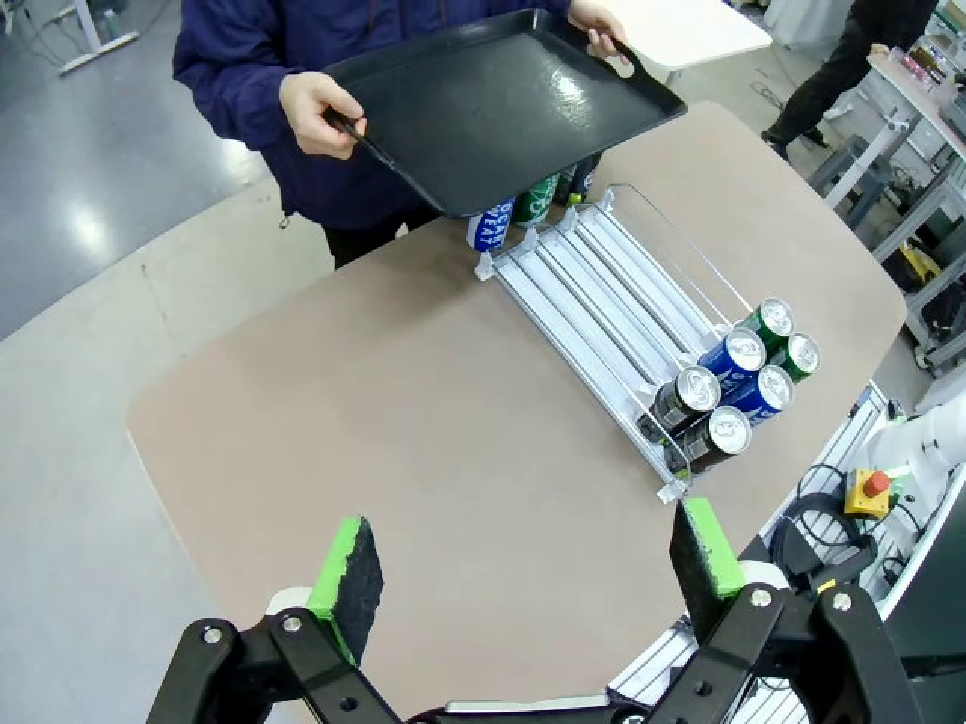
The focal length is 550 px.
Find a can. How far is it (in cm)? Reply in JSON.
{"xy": [692, 392], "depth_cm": 53.6}
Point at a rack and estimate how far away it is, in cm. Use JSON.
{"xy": [601, 278], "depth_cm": 72.2}
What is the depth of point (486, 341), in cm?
66.5
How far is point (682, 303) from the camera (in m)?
0.726
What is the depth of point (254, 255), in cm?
165.5
